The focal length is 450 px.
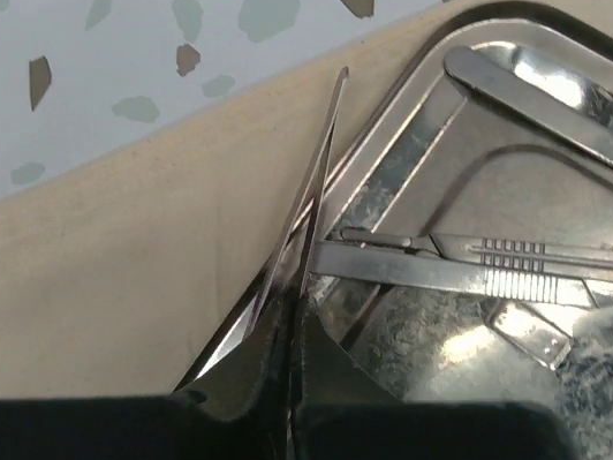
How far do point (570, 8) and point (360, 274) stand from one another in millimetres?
120

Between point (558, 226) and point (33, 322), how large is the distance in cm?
18.0

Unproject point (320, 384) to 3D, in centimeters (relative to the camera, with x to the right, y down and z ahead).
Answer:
(0.3, 2.7, 7.8)

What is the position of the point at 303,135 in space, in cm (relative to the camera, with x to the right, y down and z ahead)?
(-0.1, -3.2, 15.2)

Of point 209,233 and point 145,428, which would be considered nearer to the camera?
point 145,428

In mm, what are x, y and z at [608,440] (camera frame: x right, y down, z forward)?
(100, 70, 144)

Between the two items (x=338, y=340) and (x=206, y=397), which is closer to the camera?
(x=206, y=397)

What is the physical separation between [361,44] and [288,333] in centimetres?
10.2

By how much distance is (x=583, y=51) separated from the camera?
15.4 centimetres

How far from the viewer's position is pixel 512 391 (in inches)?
5.71

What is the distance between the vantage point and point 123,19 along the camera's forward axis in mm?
153

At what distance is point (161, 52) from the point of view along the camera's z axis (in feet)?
0.502

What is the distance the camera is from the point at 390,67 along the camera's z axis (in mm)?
152

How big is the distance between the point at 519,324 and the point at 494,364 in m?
0.016

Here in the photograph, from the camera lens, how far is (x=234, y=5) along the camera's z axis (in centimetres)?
15.4

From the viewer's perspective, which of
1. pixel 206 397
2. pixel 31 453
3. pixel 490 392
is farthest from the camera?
pixel 490 392

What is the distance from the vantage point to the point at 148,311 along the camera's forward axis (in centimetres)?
15.0

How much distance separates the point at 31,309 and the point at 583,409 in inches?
7.30

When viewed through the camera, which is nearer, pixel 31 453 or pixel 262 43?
pixel 31 453

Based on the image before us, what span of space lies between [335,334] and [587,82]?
0.124m

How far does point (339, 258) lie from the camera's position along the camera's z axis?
0.148 meters

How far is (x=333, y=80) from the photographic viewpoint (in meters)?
0.152

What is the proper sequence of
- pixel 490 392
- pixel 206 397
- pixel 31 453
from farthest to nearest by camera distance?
pixel 490 392 > pixel 206 397 > pixel 31 453
